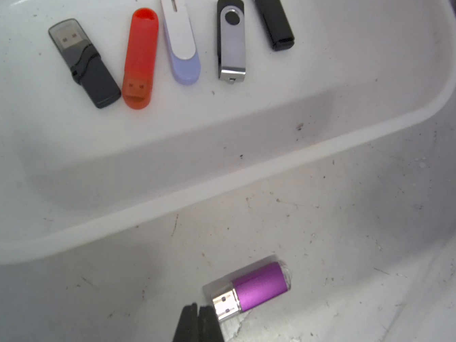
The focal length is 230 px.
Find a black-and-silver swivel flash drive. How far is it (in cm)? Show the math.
Position in the image: (230, 18)
Opposite edges: (217, 40), (244, 39)
Span in pixels = sqrt((244 - 217)**2 + (40 - 39)**2) = 27 px
Physical span ~ 1.9 cm
Distance from the camera = focal length * physical span / span in pixels = 230 * 1.9 / 27 = 16.2 cm
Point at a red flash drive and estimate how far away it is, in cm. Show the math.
Position in the image: (144, 26)
Opposite edges: (134, 108), (146, 8)
Span in pixels = sqrt((146 - 134)**2 + (108 - 8)**2) = 101 px
Physical span ~ 6.6 cm
Distance from the camera = focal length * physical span / span in pixels = 230 * 6.6 / 101 = 15.0 cm
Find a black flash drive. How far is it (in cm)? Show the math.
Position in the image: (90, 73)
Opposite edges: (60, 22), (108, 104)
Span in pixels = sqrt((108 - 60)**2 + (104 - 22)**2) = 95 px
Physical span ~ 5.8 cm
Distance from the camera = focal length * physical span / span in pixels = 230 * 5.8 / 95 = 14.0 cm
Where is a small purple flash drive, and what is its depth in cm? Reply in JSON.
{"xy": [264, 283], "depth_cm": 13.6}
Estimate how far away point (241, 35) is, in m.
0.156
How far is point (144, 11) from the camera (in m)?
0.151
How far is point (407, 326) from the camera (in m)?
0.154
